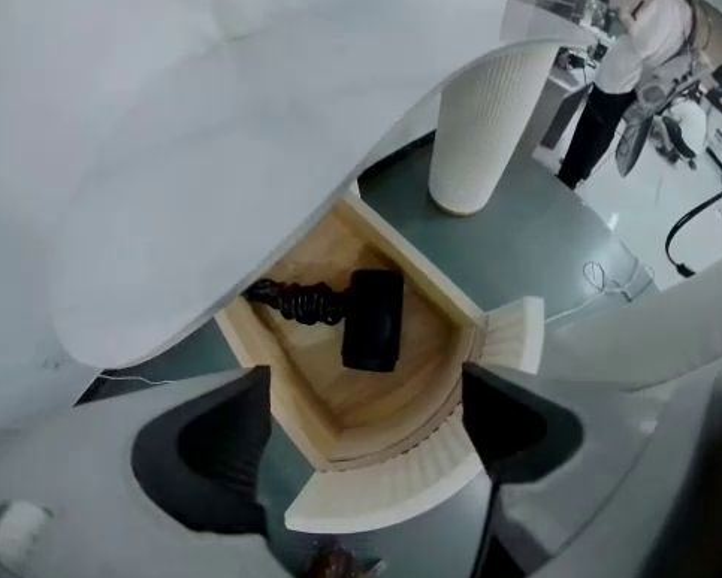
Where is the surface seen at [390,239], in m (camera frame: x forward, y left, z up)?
(0.239, -0.032, 0.054)

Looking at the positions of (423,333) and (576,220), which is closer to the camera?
(423,333)

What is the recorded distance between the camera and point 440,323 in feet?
0.974

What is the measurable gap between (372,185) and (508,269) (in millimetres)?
712

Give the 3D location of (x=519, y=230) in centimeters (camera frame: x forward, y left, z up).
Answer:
(83.1, -69.4, 24.0)

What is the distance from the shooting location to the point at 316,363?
321mm

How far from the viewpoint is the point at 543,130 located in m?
0.791

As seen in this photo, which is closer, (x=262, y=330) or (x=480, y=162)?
(x=262, y=330)

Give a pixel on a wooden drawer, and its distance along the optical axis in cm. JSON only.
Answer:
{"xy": [352, 393], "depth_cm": 30.3}

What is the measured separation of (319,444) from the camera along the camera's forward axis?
0.732 ft

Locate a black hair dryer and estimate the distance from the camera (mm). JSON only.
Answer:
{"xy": [372, 318], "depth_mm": 260}

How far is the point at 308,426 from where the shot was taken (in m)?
0.236

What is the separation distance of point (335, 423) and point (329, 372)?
71mm

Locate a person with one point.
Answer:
(642, 44)

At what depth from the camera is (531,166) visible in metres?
0.902

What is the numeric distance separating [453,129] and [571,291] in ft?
2.674

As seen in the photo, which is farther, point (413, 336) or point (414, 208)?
point (414, 208)

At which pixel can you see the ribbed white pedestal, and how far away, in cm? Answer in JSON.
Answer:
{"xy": [477, 133], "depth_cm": 52.2}

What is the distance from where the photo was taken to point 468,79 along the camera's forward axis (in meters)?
0.388

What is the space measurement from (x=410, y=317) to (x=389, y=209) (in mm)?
745

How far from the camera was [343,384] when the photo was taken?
30.8 centimetres
